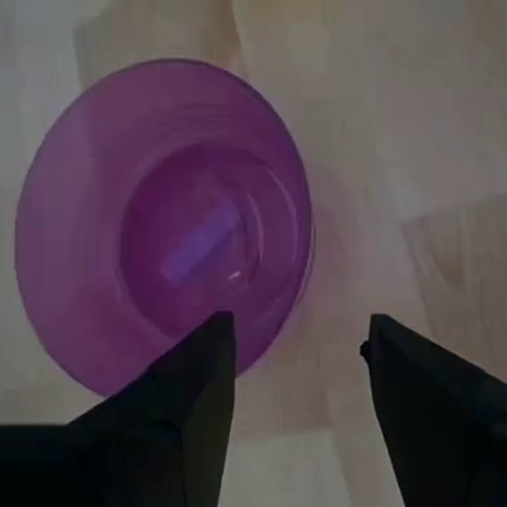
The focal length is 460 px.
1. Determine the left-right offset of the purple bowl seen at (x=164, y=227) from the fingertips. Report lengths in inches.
left by 1.9
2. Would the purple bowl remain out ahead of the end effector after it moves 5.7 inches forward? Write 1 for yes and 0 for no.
0
